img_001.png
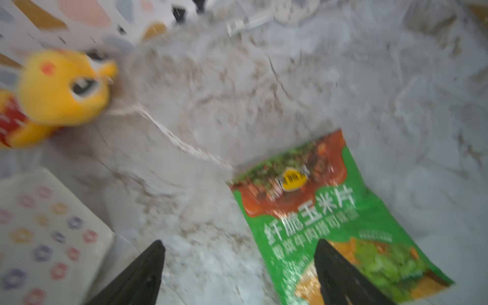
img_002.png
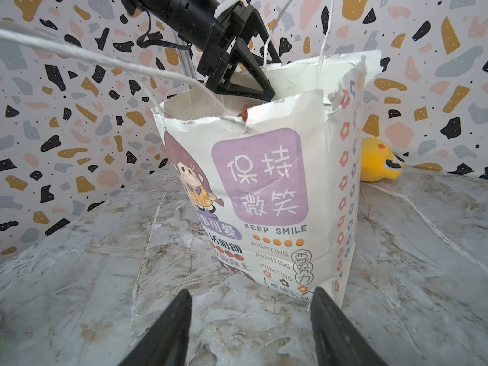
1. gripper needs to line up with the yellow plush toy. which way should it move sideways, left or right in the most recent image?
right
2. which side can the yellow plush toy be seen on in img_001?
left
